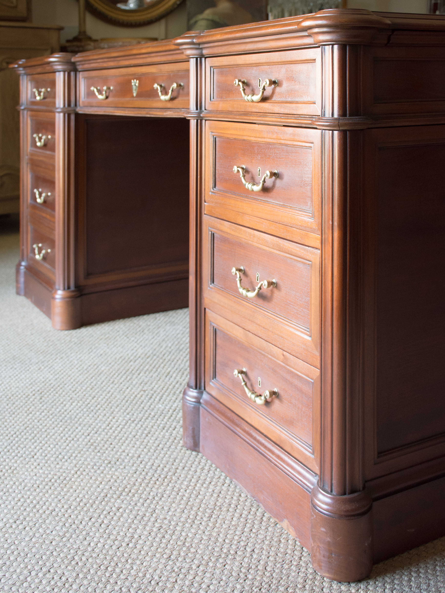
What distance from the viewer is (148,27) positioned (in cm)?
387

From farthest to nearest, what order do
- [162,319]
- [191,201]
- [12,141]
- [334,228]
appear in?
[12,141] > [162,319] > [191,201] > [334,228]

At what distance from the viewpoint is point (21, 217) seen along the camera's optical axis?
281 cm

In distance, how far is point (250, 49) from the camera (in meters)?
1.20

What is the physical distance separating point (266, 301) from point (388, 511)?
44 centimetres

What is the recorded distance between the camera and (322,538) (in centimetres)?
111

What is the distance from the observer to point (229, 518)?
51.1 inches

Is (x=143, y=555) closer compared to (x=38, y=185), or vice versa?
(x=143, y=555)

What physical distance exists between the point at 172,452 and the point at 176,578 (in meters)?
0.46

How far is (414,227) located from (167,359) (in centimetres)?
120

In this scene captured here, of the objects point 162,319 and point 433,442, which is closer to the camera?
point 433,442

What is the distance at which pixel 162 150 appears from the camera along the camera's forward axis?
2.52 m

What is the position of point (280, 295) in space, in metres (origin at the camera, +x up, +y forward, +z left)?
(0.00, 1.21, -0.11)

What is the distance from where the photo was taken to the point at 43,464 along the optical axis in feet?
4.94

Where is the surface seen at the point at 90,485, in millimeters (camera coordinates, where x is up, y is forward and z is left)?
(-414, 1418, 289)

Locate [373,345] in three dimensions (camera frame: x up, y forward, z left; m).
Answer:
(-0.08, 1.09, -0.25)

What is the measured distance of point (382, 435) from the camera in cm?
113

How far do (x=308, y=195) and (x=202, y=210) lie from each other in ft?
1.31

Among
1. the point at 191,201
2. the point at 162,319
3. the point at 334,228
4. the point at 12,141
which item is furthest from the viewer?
the point at 12,141

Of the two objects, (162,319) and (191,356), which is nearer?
(191,356)

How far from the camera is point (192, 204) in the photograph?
1.47 meters

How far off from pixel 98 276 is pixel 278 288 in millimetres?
1385

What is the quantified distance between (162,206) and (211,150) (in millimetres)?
1198
